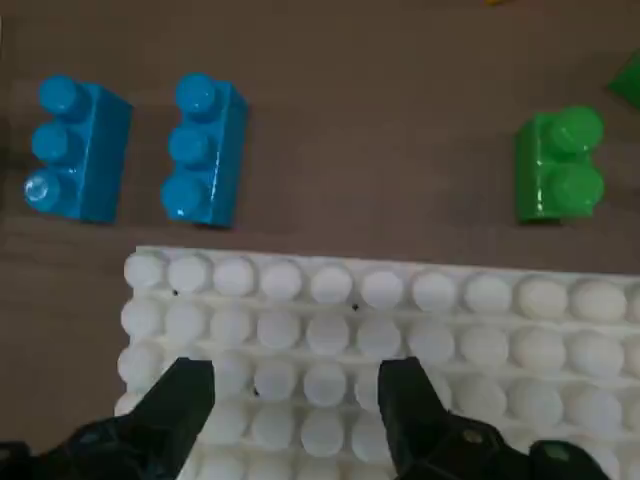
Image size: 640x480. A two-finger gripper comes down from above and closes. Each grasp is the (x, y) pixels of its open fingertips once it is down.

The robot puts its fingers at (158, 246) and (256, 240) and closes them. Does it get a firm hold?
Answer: No

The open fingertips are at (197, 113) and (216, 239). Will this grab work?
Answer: No

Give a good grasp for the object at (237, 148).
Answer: [[151, 204], [263, 145]]

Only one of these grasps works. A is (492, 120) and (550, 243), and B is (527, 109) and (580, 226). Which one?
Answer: B

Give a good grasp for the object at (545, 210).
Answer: [[522, 107], [581, 230]]

